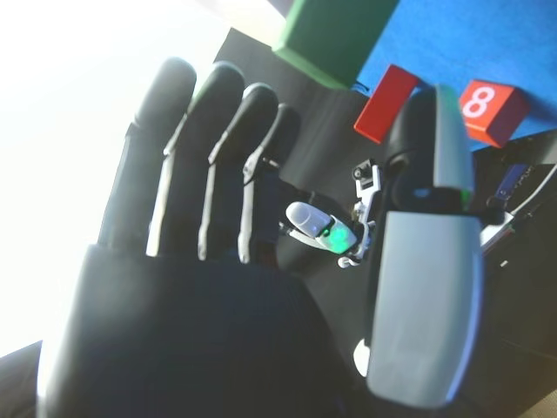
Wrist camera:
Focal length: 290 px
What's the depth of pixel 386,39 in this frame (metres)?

0.237 meters.

